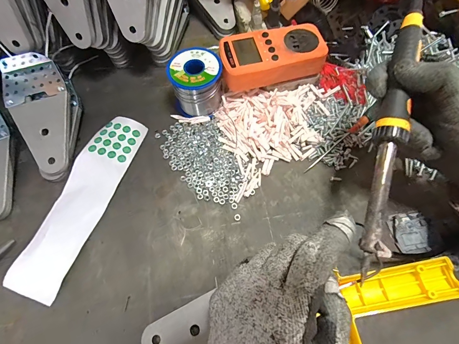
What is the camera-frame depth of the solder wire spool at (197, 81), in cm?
34.7
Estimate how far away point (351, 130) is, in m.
0.33
